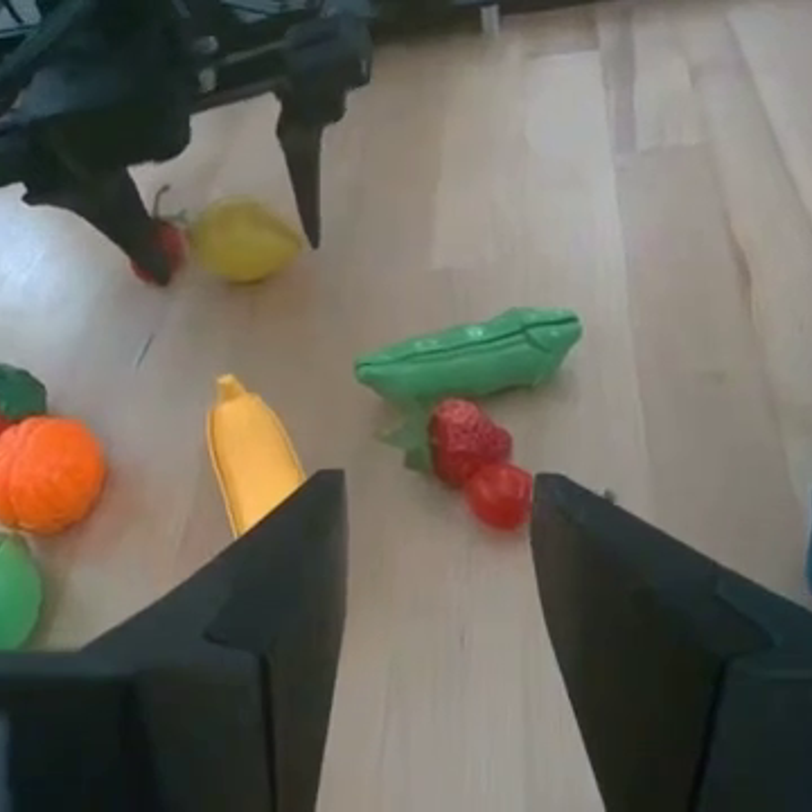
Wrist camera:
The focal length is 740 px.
jaw tips to the banana at (251, 459) forward along the approach axis: 0.164m
forward gap from the jaw tips along the gripper's axis to the green pea pod at (472, 357): 0.193m
the green pea pod at (472, 357) L-R distance from jaws: right: 0.031m
the banana at (251, 459) lateral side vs the fingertips: left
